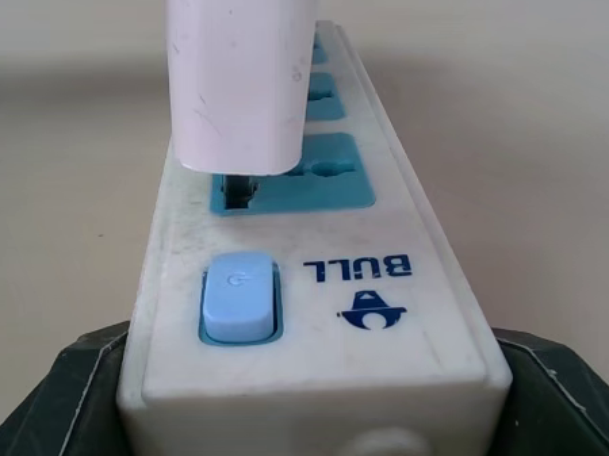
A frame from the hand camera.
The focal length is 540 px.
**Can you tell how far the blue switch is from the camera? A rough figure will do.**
3 in

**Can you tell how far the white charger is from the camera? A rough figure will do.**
3 in

